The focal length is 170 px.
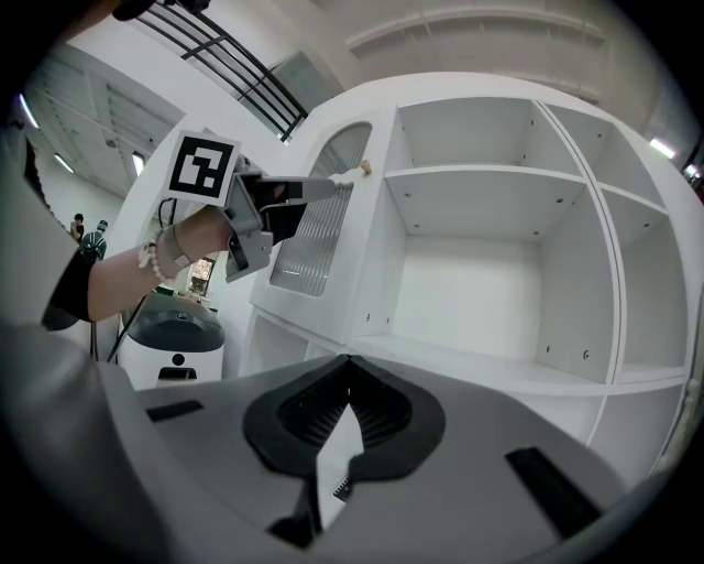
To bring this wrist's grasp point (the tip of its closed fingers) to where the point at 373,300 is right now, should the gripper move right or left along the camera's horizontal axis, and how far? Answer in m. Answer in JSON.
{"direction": "right", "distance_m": 0.048}

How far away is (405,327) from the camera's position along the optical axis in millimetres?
428

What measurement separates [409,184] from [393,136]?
6.36 inches

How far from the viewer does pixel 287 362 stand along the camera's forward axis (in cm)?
47.6

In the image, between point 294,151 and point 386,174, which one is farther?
point 294,151

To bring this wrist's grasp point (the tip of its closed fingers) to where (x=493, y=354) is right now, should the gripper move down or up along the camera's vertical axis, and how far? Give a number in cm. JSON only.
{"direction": "down", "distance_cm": 13.0}

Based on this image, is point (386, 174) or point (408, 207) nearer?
point (386, 174)

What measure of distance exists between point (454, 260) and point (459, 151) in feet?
1.279

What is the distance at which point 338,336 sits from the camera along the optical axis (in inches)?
9.52

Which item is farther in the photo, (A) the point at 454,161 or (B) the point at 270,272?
(A) the point at 454,161

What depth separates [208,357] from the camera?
0.568m

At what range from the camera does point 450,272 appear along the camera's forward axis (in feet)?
1.339

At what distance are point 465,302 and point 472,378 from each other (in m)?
0.267

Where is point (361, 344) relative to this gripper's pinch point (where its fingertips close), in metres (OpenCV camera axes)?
(0.021, 0.046, 0.129)

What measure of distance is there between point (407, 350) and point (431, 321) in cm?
21.0

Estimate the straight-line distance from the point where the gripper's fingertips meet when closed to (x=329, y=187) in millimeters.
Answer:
193

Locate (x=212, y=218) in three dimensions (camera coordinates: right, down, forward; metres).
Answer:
(-0.155, -0.066, 0.149)

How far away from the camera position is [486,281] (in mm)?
355

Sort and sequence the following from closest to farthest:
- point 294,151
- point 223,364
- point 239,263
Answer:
point 239,263
point 223,364
point 294,151

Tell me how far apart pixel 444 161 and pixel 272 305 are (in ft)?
2.343

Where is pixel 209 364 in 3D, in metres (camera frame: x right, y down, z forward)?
(-0.647, 0.394, 0.569)

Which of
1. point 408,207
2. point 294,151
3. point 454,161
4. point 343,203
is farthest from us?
point 294,151

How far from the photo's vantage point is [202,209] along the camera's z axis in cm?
14.4

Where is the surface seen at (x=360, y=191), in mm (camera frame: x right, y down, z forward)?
(17, -168, 302)

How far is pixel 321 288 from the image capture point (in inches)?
11.25

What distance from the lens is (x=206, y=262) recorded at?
480.1cm

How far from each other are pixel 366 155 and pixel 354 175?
6.2 centimetres
